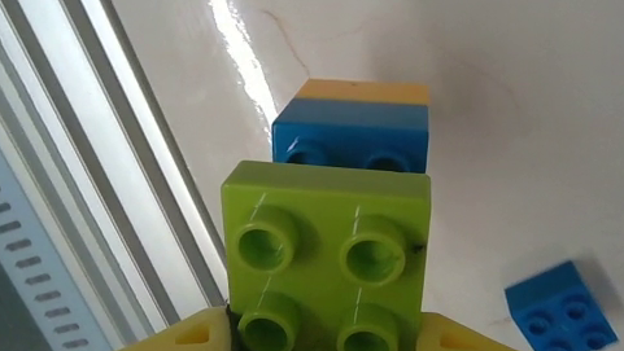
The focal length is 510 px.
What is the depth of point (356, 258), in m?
0.07
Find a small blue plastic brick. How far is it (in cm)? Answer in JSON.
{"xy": [561, 311], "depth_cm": 20.4}
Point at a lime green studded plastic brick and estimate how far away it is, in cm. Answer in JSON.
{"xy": [327, 275], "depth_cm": 7.7}
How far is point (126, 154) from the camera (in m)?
0.24
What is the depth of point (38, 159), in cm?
24.9
